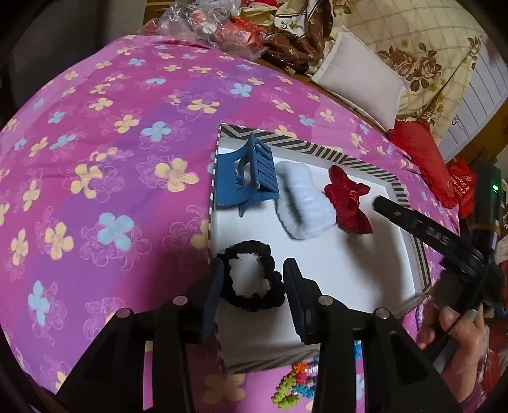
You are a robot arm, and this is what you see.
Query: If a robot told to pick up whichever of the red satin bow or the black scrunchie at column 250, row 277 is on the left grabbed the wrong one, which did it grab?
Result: the red satin bow
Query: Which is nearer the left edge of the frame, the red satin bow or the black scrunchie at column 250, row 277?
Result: the black scrunchie
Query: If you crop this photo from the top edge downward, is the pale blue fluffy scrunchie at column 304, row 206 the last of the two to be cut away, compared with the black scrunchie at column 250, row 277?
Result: no
